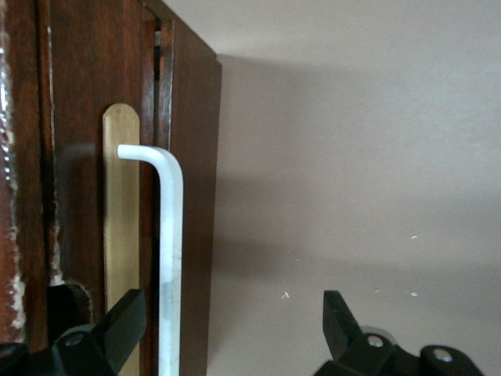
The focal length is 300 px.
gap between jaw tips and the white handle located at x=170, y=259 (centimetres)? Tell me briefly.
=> approx 4.3 centimetres
